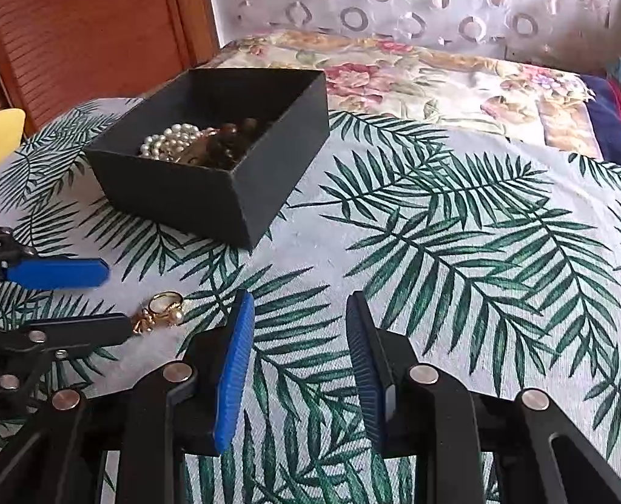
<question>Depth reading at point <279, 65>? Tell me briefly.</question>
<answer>Maybe 112.5 centimetres.</answer>
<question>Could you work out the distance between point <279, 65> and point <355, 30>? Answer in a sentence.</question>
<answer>I'd say 97.2 centimetres.</answer>
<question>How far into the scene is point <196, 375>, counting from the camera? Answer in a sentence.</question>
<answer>The camera is 7.8 centimetres from point <196, 375>.</answer>
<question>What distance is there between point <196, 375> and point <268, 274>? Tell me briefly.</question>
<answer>About 12.4 centimetres.</answer>
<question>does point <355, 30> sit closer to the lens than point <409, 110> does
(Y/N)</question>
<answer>N</answer>
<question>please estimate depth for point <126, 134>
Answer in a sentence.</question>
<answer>Its depth is about 24.1 centimetres.</answer>
